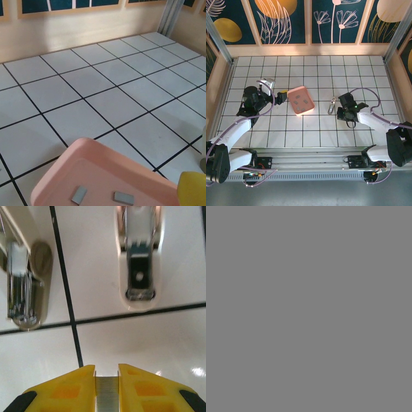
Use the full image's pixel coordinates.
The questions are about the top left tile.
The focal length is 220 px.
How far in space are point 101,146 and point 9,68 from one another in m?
0.313

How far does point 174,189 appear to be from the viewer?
0.965 feet

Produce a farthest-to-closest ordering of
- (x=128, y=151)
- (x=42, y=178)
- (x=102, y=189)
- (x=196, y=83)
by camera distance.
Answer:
1. (x=196, y=83)
2. (x=128, y=151)
3. (x=102, y=189)
4. (x=42, y=178)

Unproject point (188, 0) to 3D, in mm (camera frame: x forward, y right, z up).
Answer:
(798, 300, 362)

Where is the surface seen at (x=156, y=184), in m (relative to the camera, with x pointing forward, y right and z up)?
(0.304, 0.073, -0.112)

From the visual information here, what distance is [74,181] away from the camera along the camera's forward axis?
311mm

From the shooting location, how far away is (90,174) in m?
0.325

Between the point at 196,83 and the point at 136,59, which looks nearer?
the point at 196,83

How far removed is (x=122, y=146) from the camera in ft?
1.258

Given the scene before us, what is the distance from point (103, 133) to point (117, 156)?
0.088 m

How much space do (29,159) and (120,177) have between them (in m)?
0.141

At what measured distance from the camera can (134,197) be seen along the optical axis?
0.311 meters

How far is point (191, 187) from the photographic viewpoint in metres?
0.088

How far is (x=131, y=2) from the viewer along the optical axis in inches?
27.20

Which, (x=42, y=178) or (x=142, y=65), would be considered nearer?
(x=42, y=178)

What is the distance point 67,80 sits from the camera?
501mm

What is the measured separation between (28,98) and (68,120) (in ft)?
0.322
